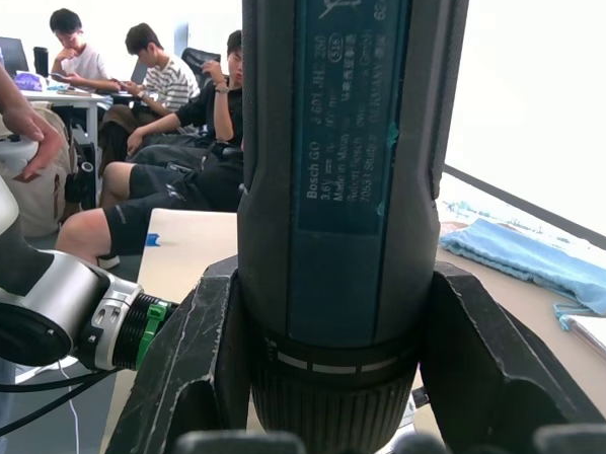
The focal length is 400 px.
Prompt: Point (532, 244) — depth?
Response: Roughly 778 mm from the viewpoint.

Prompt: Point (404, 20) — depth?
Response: Roughly 55 mm from the viewpoint.

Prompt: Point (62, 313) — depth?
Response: Roughly 268 mm from the viewpoint.

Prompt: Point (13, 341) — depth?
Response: Roughly 261 mm from the viewpoint.

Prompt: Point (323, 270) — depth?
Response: Roughly 66 mm from the viewpoint.

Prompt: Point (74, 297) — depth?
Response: Roughly 278 mm from the viewpoint.

